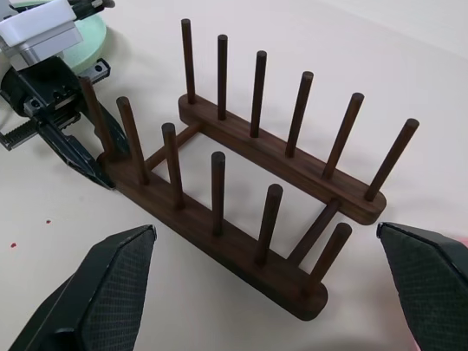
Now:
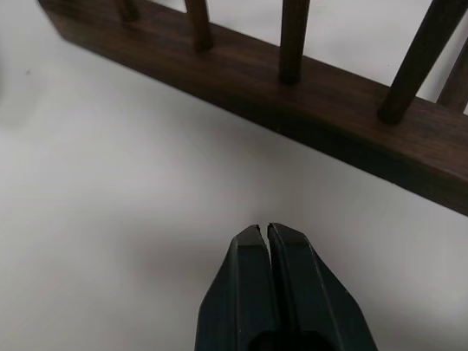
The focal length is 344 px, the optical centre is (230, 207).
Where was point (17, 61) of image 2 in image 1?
[74, 189]
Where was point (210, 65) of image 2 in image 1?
[179, 218]
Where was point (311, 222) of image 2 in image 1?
[216, 309]
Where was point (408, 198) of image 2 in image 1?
[269, 304]
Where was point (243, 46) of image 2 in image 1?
[198, 210]
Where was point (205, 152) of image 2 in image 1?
[169, 262]
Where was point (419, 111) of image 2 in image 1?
[274, 261]
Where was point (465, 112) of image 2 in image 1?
[310, 262]
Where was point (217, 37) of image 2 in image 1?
[186, 203]
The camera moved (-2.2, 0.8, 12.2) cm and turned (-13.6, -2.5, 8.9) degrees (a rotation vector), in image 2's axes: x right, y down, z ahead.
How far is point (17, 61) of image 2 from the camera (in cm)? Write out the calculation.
Match in image 1: (74, 189)
Lens distortion: small
Without the rotation = (74, 189) rotated by (13.6, 2.5, -8.9) degrees = (80, 130)
Disparity in y = 130 - 61 = 69 px
Pixels from centre = 130 - 207 = -77 px
Depth = (focal length * move down - pixels from centre * move ahead) / disparity = (344 * 0.8 - (-77) * 12.2) / 69 = (275.2 - (-939.4)) / 69 = 1214.6 / 69 = 17.6 cm
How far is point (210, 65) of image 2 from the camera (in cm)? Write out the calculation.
Match in image 1: (179, 218)
Lens distortion: small
Without the rotation = (179, 218) rotated by (13.6, 2.5, -8.9) degrees = (189, 143)
Disparity in y = 143 - 65 = 78 px
Pixels from centre = 143 - 207 = -64 px
Depth = (focal length * move down - pixels from centre * move ahead) / disparity = (344 * 0.8 - (-64) * 12.2) / 78 = (275.2 - (-780.8)) / 78 = 1056 / 78 = 13.5 cm
